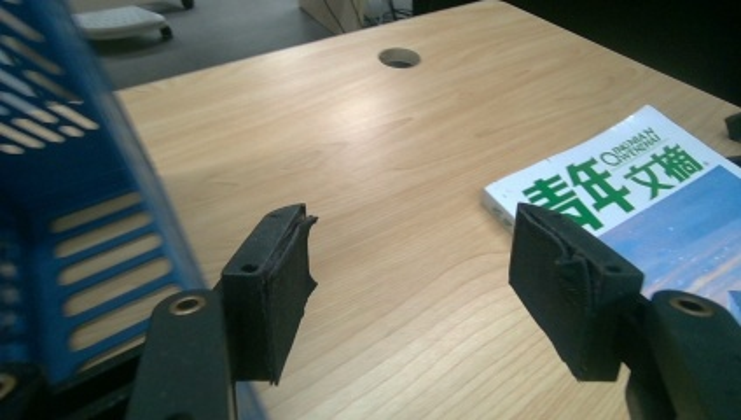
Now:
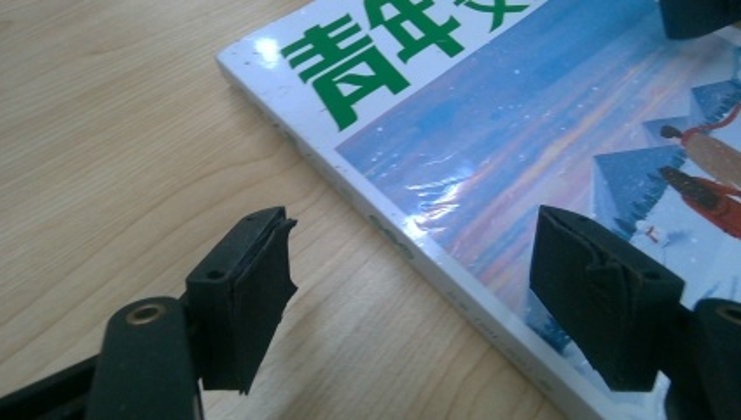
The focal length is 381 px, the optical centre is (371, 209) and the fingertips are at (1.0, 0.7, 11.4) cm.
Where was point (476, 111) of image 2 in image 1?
[647, 249]
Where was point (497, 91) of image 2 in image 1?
[659, 239]
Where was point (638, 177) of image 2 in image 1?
out of view
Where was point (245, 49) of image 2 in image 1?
[501, 187]
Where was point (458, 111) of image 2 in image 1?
[635, 247]
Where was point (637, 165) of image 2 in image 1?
out of view
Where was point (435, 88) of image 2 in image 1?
[619, 230]
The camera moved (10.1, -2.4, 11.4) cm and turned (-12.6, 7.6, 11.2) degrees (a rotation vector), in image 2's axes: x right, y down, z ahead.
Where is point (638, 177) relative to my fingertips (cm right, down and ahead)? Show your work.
Match in image 1: out of view, so can't triangulate
Estimated depth ≈ 13.3 cm
Right of the camera = (x − centre x) × depth ÷ focal length = (638 − 371) × 13.3 ÷ 381 = 9.3 cm
Down from the camera = (y − centre y) × depth ÷ focal length = (177 − 209) × 13.3 ÷ 381 = -1.1 cm
From the fingertips = (right, down, depth) − fingertips = (9.3, -1.1, 13.3) − (1.0, 0.7, 11.4) = (8.3, -1.8, 1.9) cm
Is that point where the fingertips would close? no
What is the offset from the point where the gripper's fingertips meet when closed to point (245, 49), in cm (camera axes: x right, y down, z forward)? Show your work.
Match in image 1: (501, 187)
Lens distortion: small
Without the rotation = (501, 187) rotated by (12.6, -7.6, -11.2) degrees = (436, 83)
Parallax in x = 436 − 245 = 191 px
Pixels from centre = 436 − 371 = 65 px
Depth = (focal length × move right − pixels from centre × move ahead) ÷ parallax = (381 × 10.1 − 65 × 11.4) ÷ 191 = (3848.1 − 741) ÷ 191 = 3107.1 ÷ 191 = 16.3 cm
Right of the camera = (x − centre x) × depth ÷ focal length = (245 − 371) × 16.3 ÷ 381 = -5.4 cm
Down from the camera = (y − centre y) × depth ÷ focal length = (49 − 209) × 16.3 ÷ 381 = -6.8 cm
From the fingertips = (right, down, depth) − fingertips = (-5.4, -6.8, 16.3) − (1.0, 0.7, 11.4) = (-6.4, -7.5, 4.9) cm
Is that point where the fingertips would close? no
